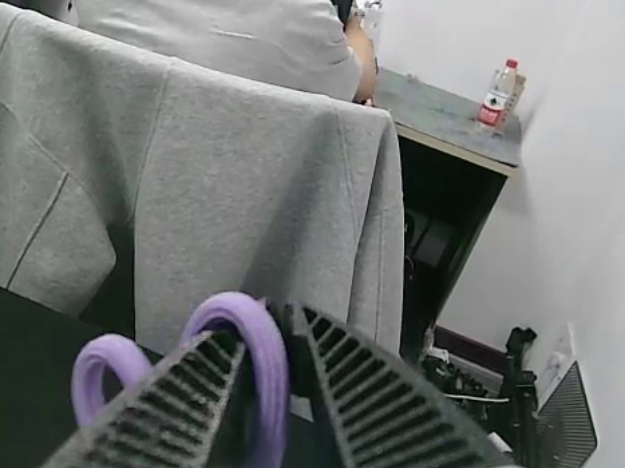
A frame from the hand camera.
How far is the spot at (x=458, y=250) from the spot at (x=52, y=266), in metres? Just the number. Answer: 1.486
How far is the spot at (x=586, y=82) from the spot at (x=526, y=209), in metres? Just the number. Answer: 0.403
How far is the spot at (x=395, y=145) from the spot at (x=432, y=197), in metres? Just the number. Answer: 1.250
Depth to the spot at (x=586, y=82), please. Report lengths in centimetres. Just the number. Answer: 173.0
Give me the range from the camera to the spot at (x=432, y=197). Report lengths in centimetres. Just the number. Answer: 194.7
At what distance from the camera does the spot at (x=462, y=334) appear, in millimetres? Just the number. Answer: 2044
